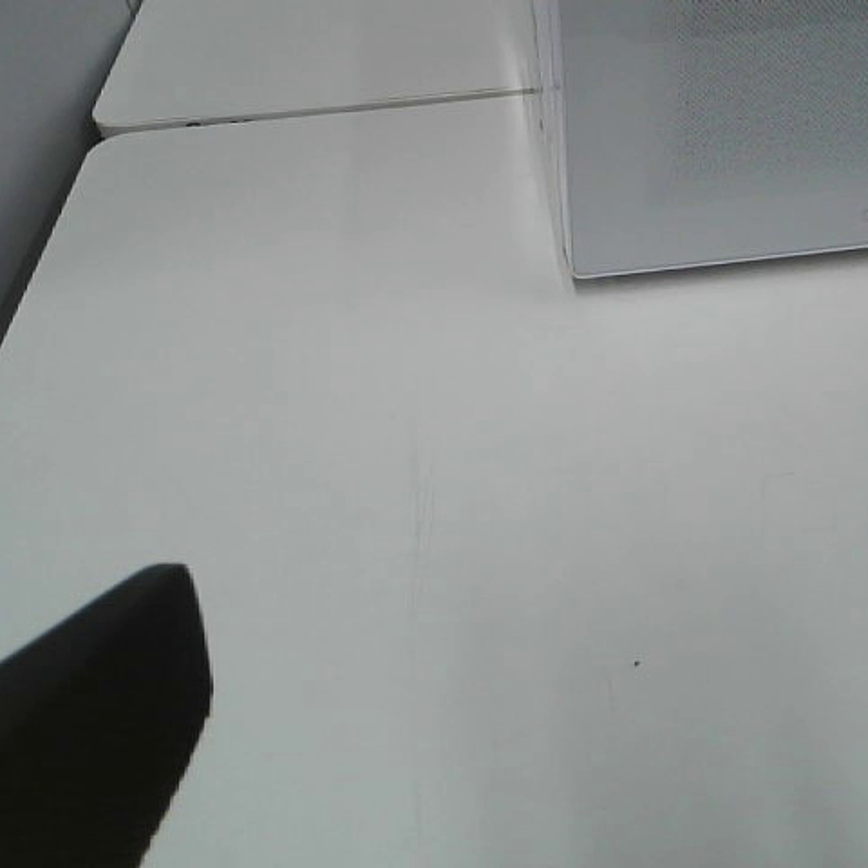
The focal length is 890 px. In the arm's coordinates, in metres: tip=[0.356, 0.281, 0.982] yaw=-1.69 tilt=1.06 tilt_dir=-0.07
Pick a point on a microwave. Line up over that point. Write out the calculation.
Microwave: at (720, 131)
Going straight down, the gripper lands: below the image
Gap right in the image ≈ 0.072 m
Gap up in the image ≈ 0.345 m
Image right, in the arm's axes = (cos(yaw), sin(yaw)) = (cos(-1.69), sin(-1.69)) = (-0.119, -0.993)
Image up, in the arm's axes = (-sin(yaw), cos(yaw)) = (0.993, -0.119)
Move = gap right × image right + gap up × image up = 0.072 × (-0.119, -0.993) + 0.345 × (0.993, -0.119) = (0.334, -0.113) m
Goal = tip + move = (0.356, 0.281) + (0.334, -0.113) = (0.690, 0.168) m
Distance to move = √(0.334² + (-0.113)²) = 0.353 m
Lined up to begin with (within 0.02 m)? 0.353 ≥ 0.02, so no
